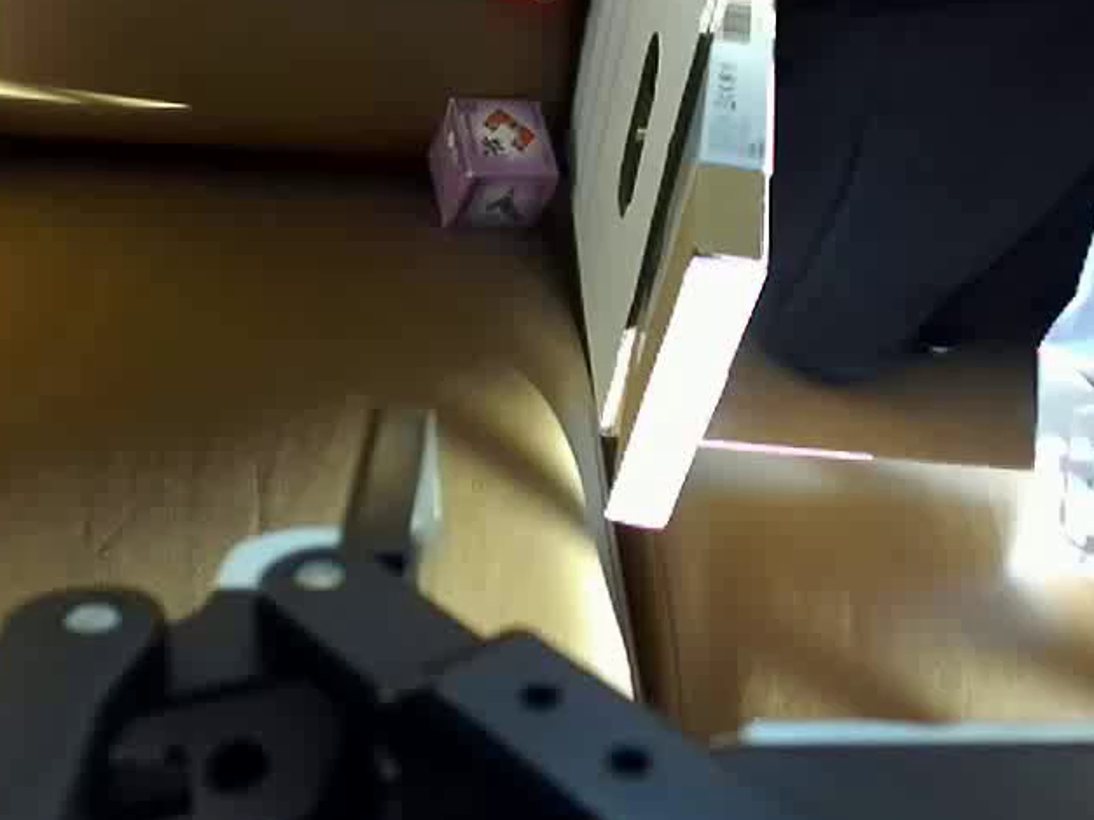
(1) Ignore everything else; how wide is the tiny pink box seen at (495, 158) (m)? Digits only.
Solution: 0.084
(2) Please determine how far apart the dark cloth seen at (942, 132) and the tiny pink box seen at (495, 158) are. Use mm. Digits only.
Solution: 285
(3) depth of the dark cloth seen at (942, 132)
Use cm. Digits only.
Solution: 63.1
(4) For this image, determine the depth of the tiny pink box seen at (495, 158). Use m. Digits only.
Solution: 0.803
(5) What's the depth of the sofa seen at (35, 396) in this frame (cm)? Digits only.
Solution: 66.8
